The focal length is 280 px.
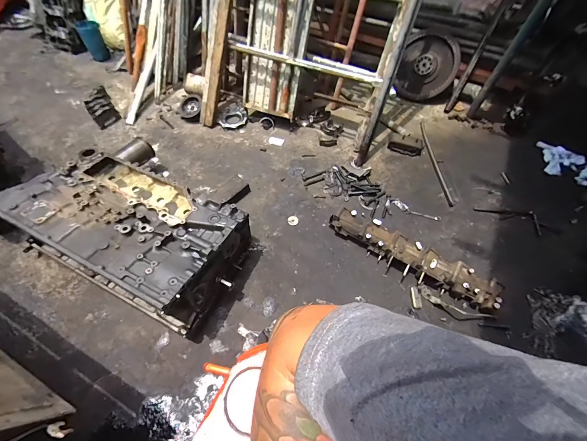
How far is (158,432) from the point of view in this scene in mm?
1044

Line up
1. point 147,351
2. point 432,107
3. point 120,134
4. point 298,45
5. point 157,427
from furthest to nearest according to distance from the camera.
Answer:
point 432,107 → point 120,134 → point 298,45 → point 147,351 → point 157,427

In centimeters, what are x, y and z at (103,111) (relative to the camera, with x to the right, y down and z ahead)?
(-131.6, -75.7, 190.8)

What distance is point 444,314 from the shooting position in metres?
1.29

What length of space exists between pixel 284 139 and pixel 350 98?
679mm

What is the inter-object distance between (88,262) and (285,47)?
1.58m

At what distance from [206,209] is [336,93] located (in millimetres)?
1402

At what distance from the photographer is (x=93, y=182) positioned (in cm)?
127.6

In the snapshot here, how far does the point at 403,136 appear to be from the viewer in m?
1.82

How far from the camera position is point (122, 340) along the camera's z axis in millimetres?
1220

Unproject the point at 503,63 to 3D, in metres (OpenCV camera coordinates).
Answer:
(1.303, -0.972, 1.707)

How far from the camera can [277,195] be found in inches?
64.61

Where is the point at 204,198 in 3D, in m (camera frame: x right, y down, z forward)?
(-0.417, -0.102, 1.290)

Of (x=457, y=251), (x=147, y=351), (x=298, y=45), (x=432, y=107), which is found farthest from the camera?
(x=432, y=107)

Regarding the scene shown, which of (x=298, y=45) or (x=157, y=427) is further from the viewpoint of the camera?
(x=298, y=45)

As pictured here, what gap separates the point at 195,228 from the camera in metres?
1.17

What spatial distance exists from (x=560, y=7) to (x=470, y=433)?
2.77 m

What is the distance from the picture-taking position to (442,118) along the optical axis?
203.6cm

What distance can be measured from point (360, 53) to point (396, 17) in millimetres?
731

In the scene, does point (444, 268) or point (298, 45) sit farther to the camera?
point (298, 45)

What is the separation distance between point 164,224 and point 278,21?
1419mm

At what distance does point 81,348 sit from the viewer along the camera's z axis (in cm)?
120.2

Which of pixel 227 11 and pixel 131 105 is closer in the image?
pixel 227 11
